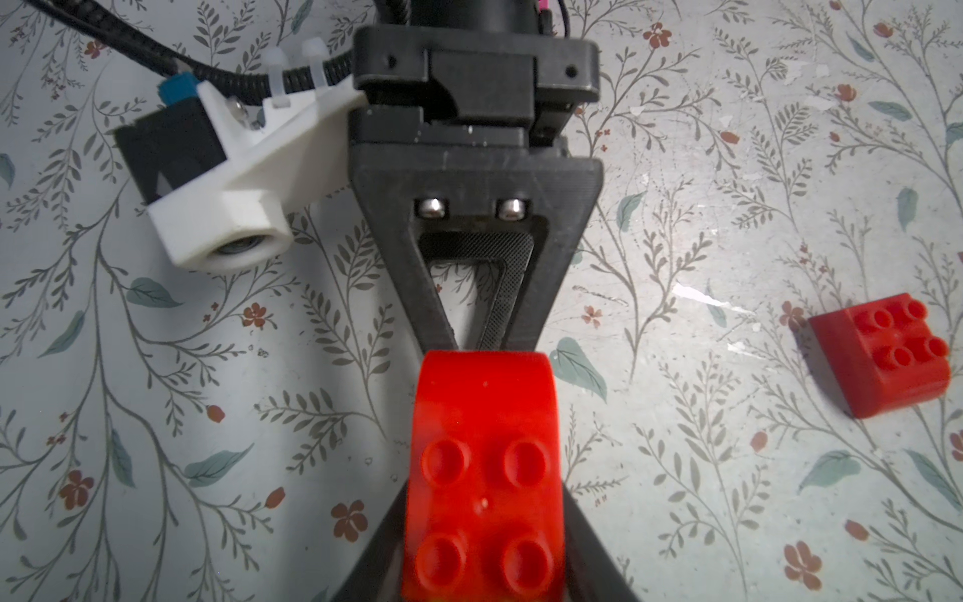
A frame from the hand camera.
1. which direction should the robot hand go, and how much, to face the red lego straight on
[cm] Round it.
0 cm to the right, then 3 cm up
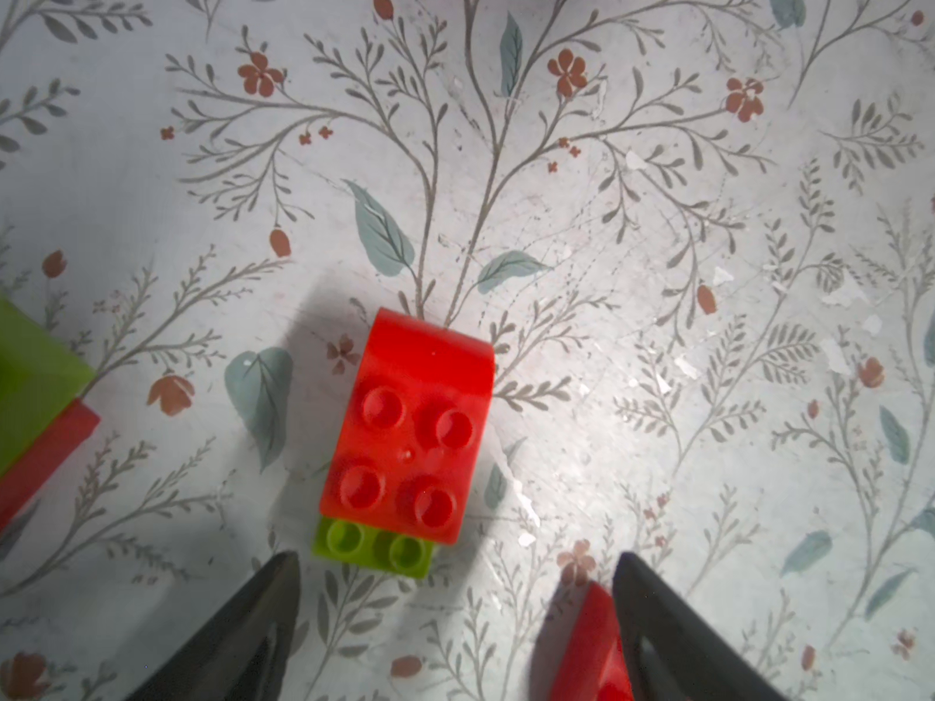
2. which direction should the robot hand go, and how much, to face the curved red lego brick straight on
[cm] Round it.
1 cm to the left, then 3 cm up
